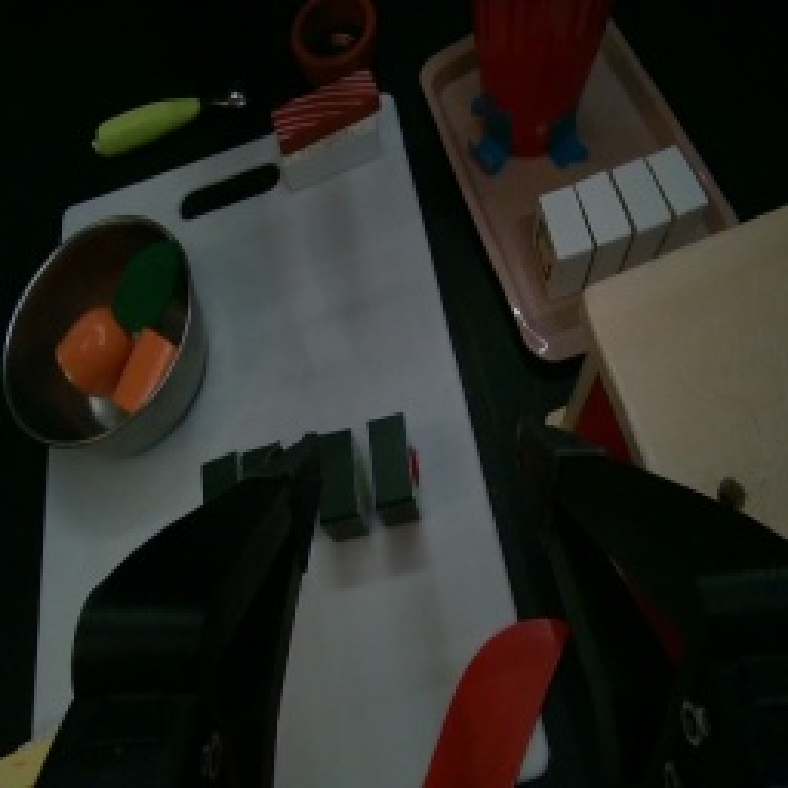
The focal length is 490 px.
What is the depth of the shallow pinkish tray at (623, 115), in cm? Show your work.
Physical size ≈ 15.1 cm
Opposite edges: (476, 224), (668, 108)
Size in the image = √((668 - 476)² + (224 - 108)²) = 224 px
Distance = focal length × physical size / size in the image = 490 × 15.1 / 224 = 33.0 cm
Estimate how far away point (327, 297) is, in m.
0.34
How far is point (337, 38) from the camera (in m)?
0.42
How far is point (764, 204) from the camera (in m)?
0.32
